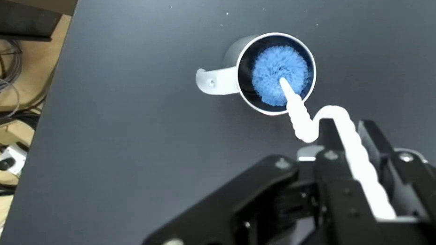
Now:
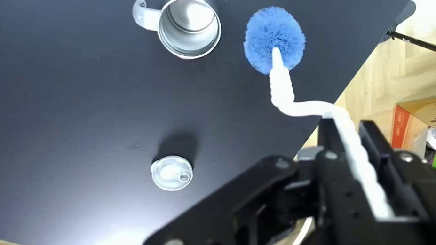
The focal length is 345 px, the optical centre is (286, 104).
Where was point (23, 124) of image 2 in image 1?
[94, 236]
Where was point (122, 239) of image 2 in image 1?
out of view
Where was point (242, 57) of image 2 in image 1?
hidden
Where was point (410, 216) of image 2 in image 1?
on the gripper
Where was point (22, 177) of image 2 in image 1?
out of view
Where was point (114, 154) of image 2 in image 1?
out of view
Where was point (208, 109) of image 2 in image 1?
hidden
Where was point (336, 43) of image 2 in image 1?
out of view
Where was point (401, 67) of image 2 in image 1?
out of view
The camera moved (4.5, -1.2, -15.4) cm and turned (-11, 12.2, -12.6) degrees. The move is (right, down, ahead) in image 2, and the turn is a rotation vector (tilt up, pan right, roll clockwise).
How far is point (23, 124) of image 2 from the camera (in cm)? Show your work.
In image 1: (94, 236)
Lens distortion: small
Without the rotation = (94, 236) rotated by (11, -12.2, 12.6) degrees = (-26, 122)
Shift in x = -26 - 23 = -49 px
Pixels from centre = -26 - 286 = -312 px
Depth = (focal length × move right - pixels from centre × move ahead) / shift = (345 × 4.5 - (-312) × (-15.4)) / (-49) = (1552.5 - 4804.8) / (-49) = -3252.3 / (-49) = 66.4 cm
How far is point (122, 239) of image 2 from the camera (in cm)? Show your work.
In image 1: out of view, so can't triangulate
Depth ≈ 83.7 cm
